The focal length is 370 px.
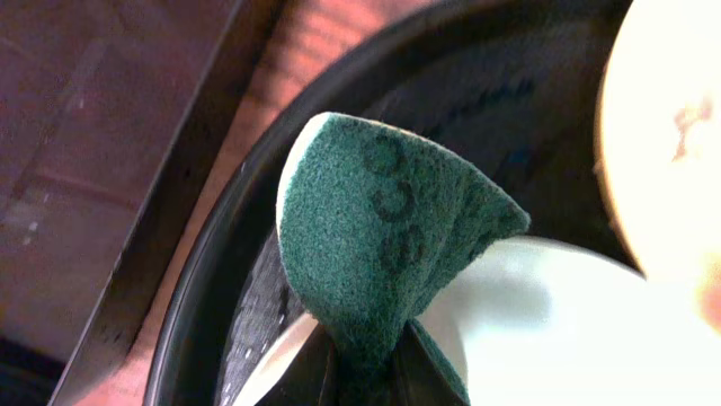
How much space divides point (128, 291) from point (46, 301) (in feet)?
0.17

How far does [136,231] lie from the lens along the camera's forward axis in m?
0.10

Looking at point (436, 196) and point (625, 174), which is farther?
point (625, 174)

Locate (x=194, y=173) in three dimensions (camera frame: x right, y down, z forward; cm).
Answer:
(-6.1, -1.1, 13.1)

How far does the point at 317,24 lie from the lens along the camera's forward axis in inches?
6.28

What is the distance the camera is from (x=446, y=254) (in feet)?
0.26

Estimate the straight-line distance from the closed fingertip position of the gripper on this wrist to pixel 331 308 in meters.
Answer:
0.02

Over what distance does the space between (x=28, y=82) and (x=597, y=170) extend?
235mm

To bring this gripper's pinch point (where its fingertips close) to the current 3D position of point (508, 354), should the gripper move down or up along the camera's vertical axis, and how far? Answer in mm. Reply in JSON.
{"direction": "down", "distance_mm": 22}

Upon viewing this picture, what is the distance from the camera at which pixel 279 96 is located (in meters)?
0.15

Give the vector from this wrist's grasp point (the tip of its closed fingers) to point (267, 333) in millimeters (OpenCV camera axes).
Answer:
(-34, 14, 38)

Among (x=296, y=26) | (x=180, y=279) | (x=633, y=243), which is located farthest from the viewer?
(x=296, y=26)

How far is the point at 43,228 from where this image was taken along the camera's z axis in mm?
139

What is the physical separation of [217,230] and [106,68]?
0.299 feet

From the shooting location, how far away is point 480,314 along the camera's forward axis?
0.13m

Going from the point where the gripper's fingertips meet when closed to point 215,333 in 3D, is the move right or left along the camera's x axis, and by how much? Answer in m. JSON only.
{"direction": "left", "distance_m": 0.051}

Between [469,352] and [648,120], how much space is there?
0.385 ft

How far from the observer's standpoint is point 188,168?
0.406ft

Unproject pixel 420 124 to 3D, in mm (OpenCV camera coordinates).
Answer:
(23, -32, 148)

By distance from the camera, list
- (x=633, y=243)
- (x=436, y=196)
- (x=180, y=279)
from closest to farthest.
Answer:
(x=436, y=196)
(x=180, y=279)
(x=633, y=243)

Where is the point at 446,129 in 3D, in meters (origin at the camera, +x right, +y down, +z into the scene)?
(0.034, -0.030, 0.149)

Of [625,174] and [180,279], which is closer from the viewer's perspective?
[180,279]

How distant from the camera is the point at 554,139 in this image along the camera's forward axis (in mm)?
150

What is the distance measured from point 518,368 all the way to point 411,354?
0.286 feet

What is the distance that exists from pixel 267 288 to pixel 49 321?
0.08 m

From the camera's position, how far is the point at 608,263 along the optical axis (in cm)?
13.7
